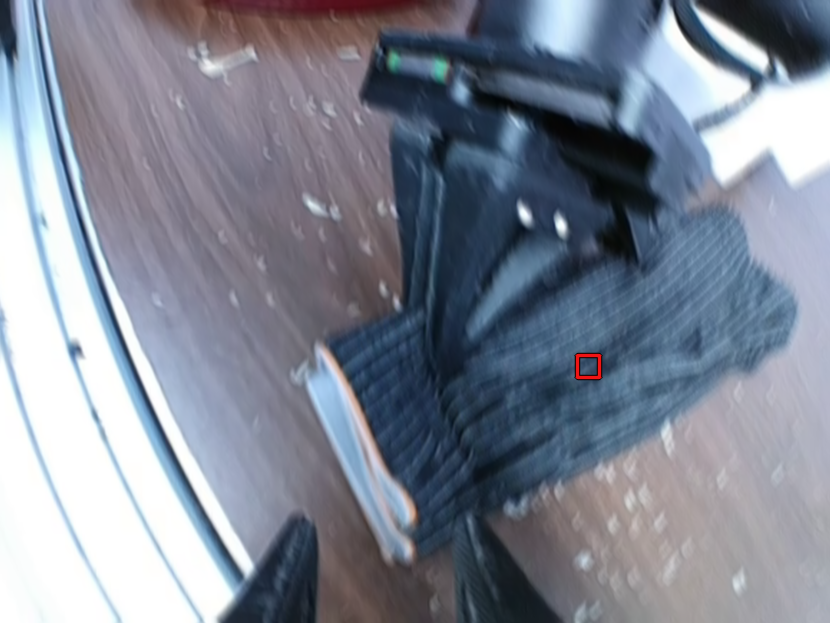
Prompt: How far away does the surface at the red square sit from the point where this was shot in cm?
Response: 17.8

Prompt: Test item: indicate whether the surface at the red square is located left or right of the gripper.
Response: right

